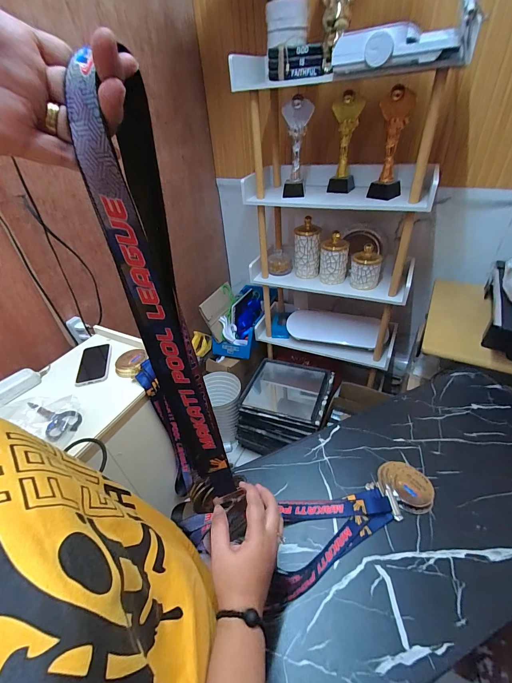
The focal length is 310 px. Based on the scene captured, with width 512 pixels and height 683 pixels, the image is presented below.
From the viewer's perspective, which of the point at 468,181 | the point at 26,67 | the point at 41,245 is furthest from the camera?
the point at 468,181

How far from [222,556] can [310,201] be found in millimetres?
1007

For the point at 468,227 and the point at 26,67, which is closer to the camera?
the point at 26,67

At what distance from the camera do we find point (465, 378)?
2.671ft

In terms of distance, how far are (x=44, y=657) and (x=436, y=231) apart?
1.50 meters

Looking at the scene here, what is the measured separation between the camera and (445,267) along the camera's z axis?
131.7 cm

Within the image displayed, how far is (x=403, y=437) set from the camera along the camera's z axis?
0.69m

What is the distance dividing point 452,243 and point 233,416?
1167mm

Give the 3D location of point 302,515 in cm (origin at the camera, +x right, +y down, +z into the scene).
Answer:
(8.6, 32.4, 57.2)

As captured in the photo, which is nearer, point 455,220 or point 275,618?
point 275,618

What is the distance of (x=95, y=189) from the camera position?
0.654ft

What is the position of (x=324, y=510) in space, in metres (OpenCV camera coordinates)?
(0.129, 0.318, 0.577)

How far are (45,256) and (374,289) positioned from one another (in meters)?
1.07

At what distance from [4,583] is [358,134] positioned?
1291 millimetres

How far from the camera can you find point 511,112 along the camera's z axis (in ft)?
3.36

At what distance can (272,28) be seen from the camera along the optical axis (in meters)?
0.92

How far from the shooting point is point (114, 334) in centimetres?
86.6

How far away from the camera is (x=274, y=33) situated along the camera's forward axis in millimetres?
940

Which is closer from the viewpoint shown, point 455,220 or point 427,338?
point 427,338

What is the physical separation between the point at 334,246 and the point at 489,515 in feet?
2.91

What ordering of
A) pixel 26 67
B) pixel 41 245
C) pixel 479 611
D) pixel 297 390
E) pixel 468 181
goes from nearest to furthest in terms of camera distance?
1. pixel 26 67
2. pixel 479 611
3. pixel 41 245
4. pixel 468 181
5. pixel 297 390

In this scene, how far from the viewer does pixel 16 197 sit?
78.7cm

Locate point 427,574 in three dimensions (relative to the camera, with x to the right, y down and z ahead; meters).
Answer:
(0.279, 0.378, 0.498)
